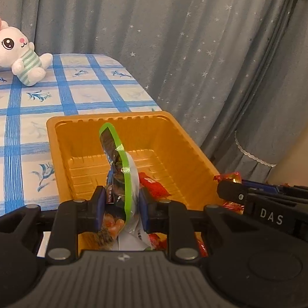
Work out which of pixel (215, 194) and the orange plastic tray at pixel (181, 141) is closer to the camera.
Answer:
pixel (215, 194)
farther from camera: pixel (282, 38) than the white bunny plush at pixel (18, 53)? Yes or no?
Answer:
yes
Say which is more distant from the camera: the green-edged snack bag at pixel (122, 170) or pixel (211, 67).
Answer:
pixel (211, 67)
Please tell me whether pixel (168, 173) or pixel (132, 59) is farther from the camera.
Answer:
pixel (132, 59)
Camera distance of pixel (99, 34) in inches? Just the number.
Answer:
27.0
